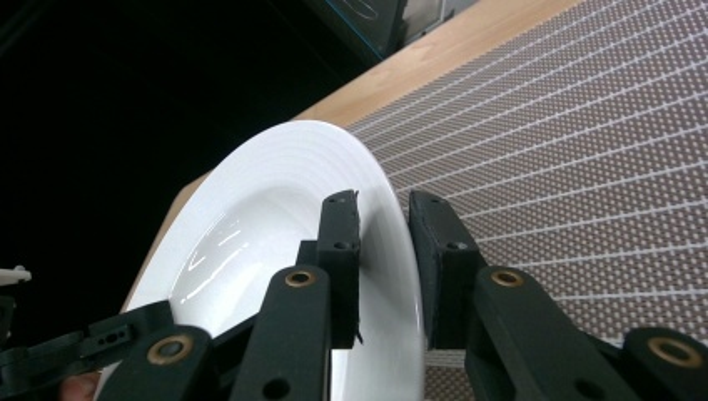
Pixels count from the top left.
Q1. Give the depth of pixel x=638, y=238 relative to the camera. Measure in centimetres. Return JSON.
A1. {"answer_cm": 10.9}

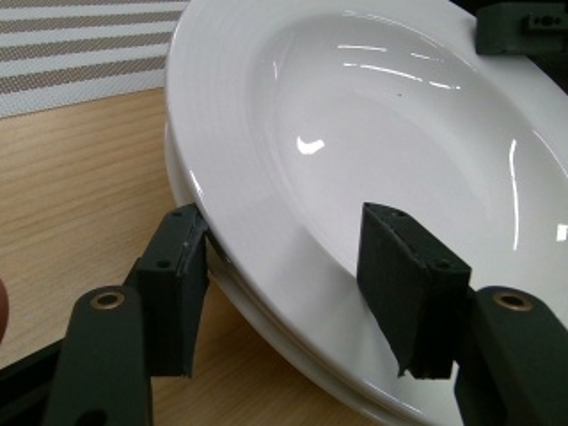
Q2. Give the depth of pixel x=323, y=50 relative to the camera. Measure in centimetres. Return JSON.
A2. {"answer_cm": 18.3}

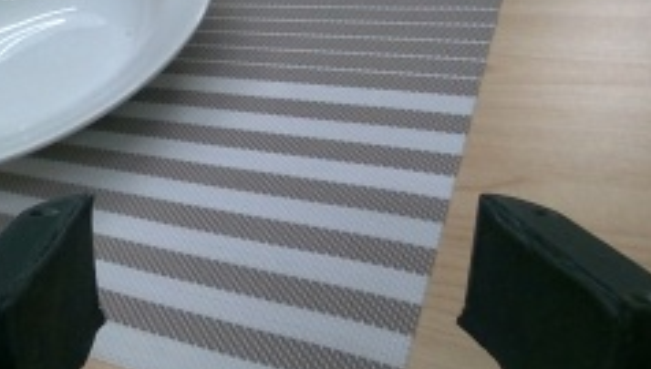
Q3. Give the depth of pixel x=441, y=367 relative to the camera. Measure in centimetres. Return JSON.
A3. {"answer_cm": 18.1}

